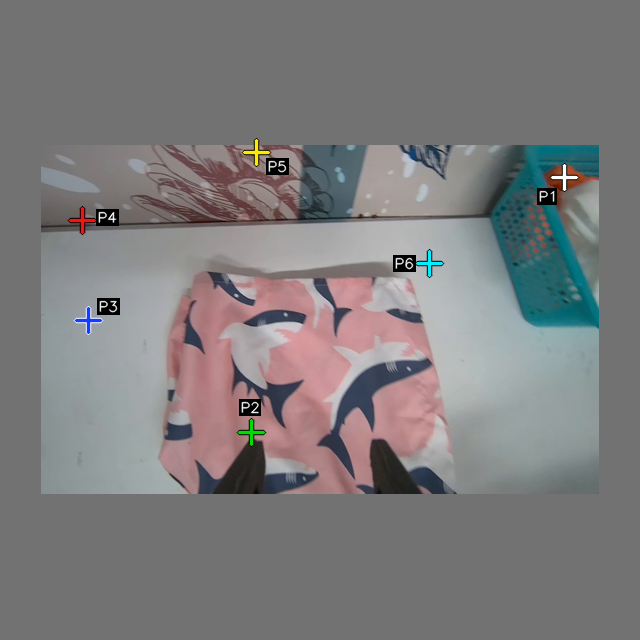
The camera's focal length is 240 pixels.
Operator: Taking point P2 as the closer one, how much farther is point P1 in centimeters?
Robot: 7.2 centimetres more distance.
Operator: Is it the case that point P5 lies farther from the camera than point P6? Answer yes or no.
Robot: No
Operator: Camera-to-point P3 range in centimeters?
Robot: The camera is 28.0 centimetres from point P3.
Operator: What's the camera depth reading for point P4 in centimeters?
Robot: 32.1 centimetres or so.
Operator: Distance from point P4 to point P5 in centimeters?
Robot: Around 25.5 centimetres, point to point.
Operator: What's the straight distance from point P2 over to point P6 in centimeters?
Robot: My estimate is 32.7 centimetres.
